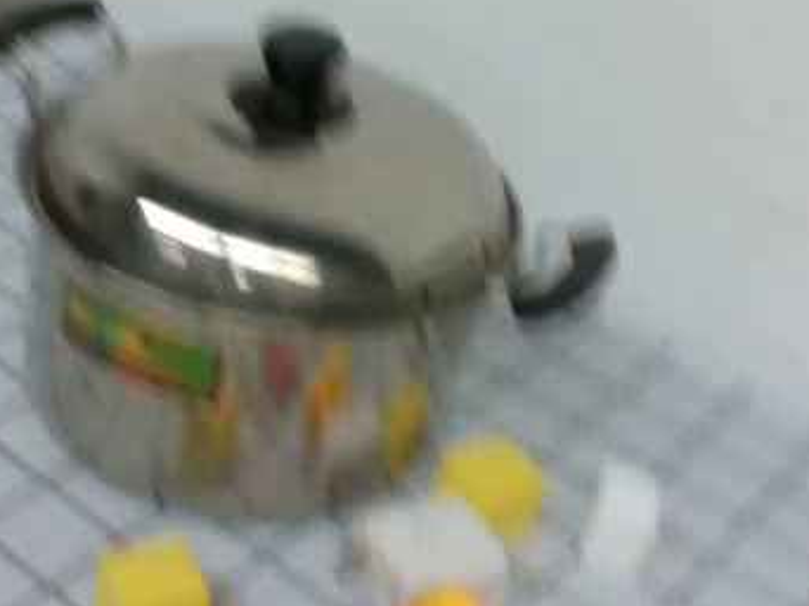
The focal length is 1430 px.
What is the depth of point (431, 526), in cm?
61.9
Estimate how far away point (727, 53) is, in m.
0.758
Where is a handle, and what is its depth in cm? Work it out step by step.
Position in the image: (592, 247)
Edge pixels: (518, 318), (614, 237)
Size in the image = sqrt((614 - 518)^2 + (318 - 237)^2) = 126 px
Real size: about 5.6 cm
Distance = focal length * real size / size in the image = 1430 * 5.6 / 126 = 63.6 cm
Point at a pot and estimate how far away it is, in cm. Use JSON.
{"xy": [275, 245], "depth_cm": 56.0}
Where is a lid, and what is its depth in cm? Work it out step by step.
Position in the image: (275, 176)
Edge pixels: (39, 169), (495, 169)
Size in the image = 495 - 39 = 456 px
Real size: about 20.0 cm
Distance = focal length * real size / size in the image = 1430 * 20.0 / 456 = 62.7 cm
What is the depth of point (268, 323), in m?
0.565
